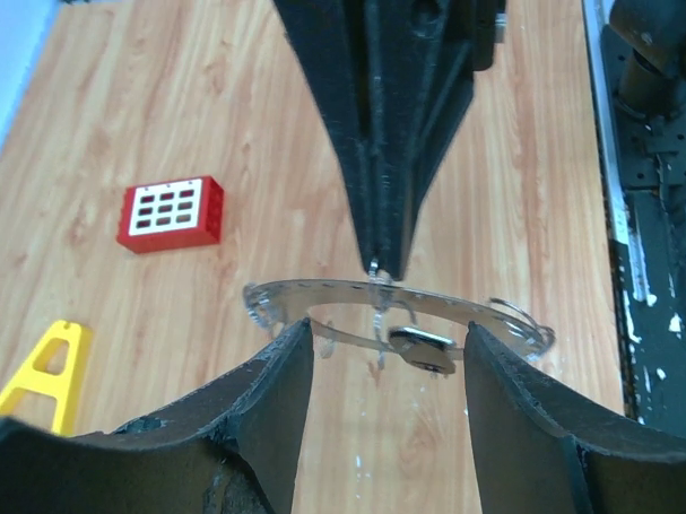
Direction check: does moving the red block @ (173, 211) to the yellow block @ (33, 379) mean going left or right in the image?
A. left
B. right
A
For the yellow block @ (33, 379) to reach the red block @ (173, 211), which vertical direction in the image does it need to move?
A. up
B. down
A
Compared with 30 millimeters, is the red block @ (173, 211) wider?
A. No
B. Yes
B
